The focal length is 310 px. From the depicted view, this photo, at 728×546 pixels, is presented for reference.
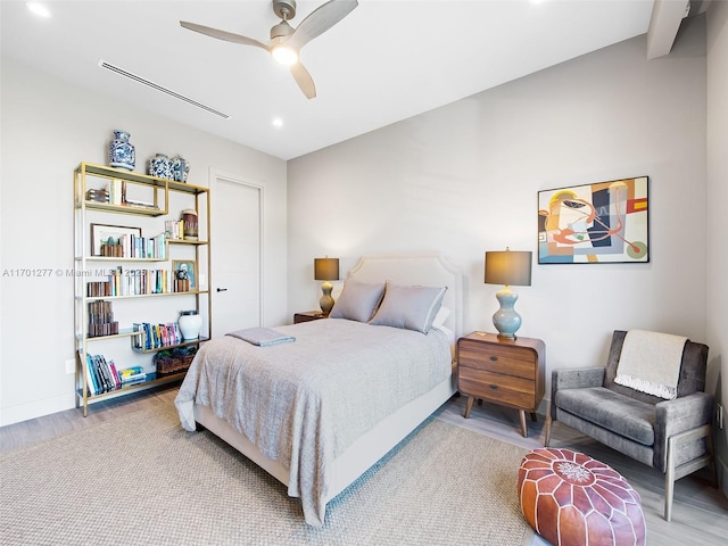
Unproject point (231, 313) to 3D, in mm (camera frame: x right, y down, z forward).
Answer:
(-1818, 554, 4234)

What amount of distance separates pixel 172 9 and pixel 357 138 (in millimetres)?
2295

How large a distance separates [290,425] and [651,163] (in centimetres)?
297

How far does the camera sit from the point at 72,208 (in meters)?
2.86

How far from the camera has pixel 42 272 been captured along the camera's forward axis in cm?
271

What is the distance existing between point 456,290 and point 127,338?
11.3 ft

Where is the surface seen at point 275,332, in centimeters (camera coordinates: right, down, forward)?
(-70, 47, 244)

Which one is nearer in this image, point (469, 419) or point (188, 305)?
point (469, 419)

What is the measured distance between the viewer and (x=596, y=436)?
186cm

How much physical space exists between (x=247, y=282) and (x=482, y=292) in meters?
3.17

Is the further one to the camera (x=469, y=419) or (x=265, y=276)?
(x=265, y=276)

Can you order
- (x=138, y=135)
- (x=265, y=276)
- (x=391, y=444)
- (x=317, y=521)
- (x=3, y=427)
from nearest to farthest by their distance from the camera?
(x=317, y=521) < (x=391, y=444) < (x=3, y=427) < (x=138, y=135) < (x=265, y=276)

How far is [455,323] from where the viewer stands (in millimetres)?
3068

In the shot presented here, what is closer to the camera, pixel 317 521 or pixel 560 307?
pixel 317 521

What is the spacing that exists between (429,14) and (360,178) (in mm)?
2063

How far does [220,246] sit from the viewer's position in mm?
4094

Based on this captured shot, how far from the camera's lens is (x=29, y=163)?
2641 millimetres

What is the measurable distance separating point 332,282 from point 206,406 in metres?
2.38

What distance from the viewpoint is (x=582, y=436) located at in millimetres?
2338

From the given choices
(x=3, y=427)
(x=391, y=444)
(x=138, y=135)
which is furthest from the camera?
(x=138, y=135)

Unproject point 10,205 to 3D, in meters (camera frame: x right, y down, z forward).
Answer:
(-2.92, -0.56, 2.55)

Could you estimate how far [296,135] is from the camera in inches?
156

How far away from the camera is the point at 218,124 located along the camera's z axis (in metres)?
3.67
